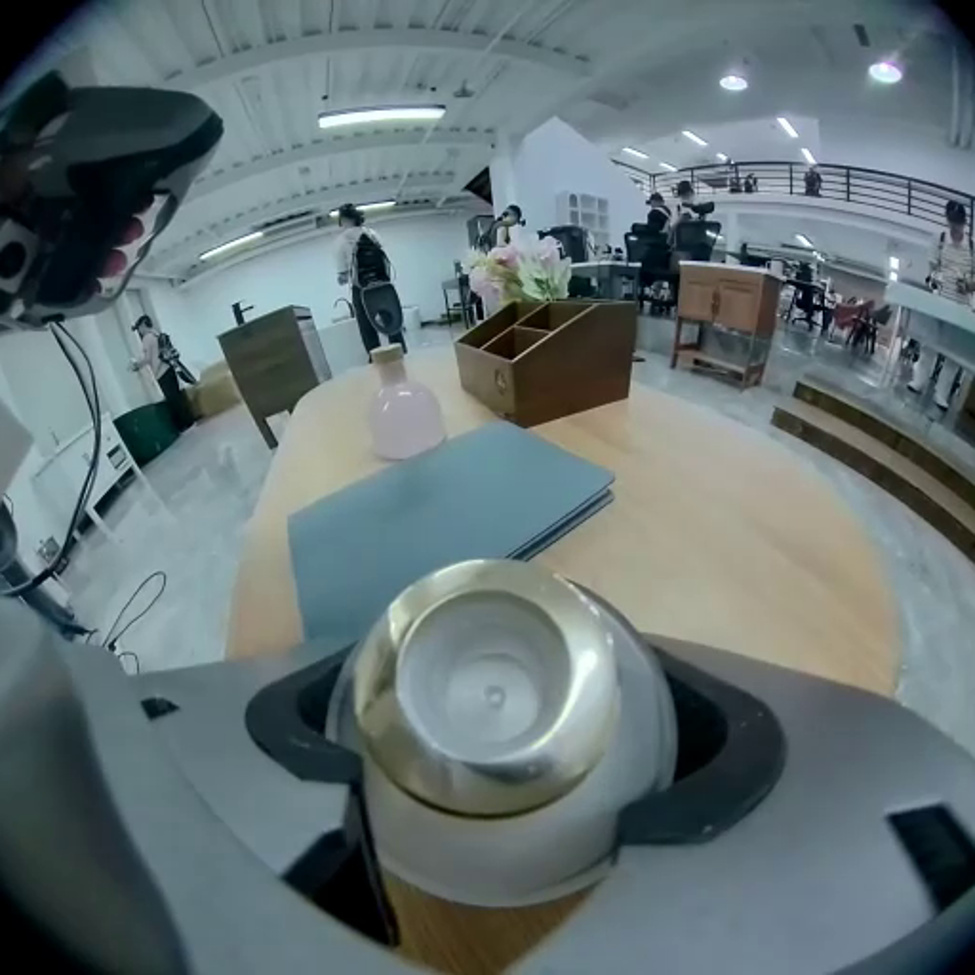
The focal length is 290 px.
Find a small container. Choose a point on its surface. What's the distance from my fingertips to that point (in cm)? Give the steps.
Where the fingertips would meet: at (487, 624), depth ≈ 10.7 cm
Small container: at (404, 412), depth ≈ 26.0 cm
Forward = object depth − fingertip depth = 26.0 − 10.7 = 15.3 cm
Right of the fingertips ≈ -8.9 cm
Down from the fingertips ≈ -12.6 cm
Total distance = √(forward² + right² + down²) = √(15.3² + (-8.9)² + (-12.6)²) = 21.7 cm
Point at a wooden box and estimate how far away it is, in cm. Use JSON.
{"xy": [539, 364], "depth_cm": 26.5}
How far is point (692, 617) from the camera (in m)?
0.13
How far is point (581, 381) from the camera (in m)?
0.30
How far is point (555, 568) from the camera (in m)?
0.16
